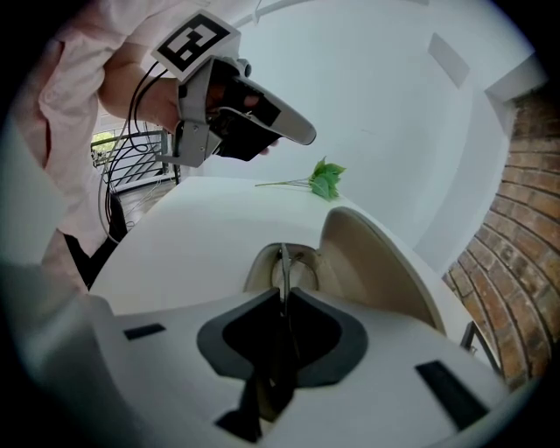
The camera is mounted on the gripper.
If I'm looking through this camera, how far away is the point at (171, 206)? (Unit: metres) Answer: roughly 0.243 m
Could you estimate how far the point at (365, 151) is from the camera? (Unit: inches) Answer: roughly 20.3 in
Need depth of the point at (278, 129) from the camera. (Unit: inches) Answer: roughly 4.9 in
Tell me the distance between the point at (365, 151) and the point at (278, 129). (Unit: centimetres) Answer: roughly 59.7 cm
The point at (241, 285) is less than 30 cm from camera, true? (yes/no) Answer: yes
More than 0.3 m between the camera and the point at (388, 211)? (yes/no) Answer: yes
